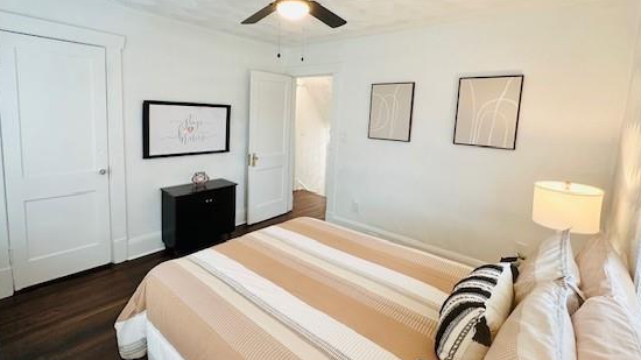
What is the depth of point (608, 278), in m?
1.273
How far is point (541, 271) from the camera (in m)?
1.341
